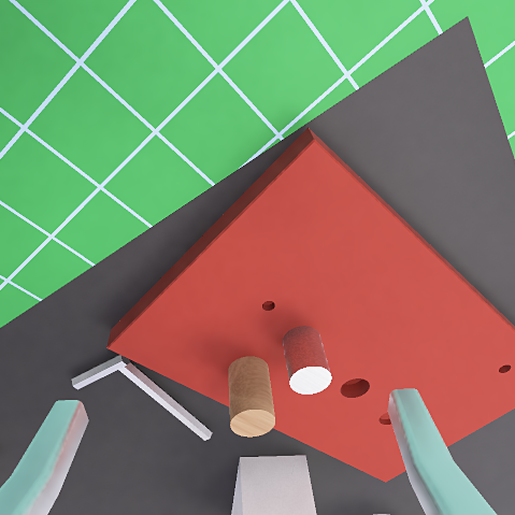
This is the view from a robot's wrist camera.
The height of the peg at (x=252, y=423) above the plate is 2.5 centimetres.
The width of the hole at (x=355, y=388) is 1.3 centimetres.
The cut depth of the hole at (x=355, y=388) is 0.7 centimetres.
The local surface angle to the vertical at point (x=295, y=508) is 0°.
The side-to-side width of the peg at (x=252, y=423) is 1.7 centimetres.
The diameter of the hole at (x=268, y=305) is 0.5 centimetres.
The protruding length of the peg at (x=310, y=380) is 2.0 centimetres.
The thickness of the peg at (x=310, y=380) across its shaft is 1.5 centimetres.
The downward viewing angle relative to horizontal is 54°.
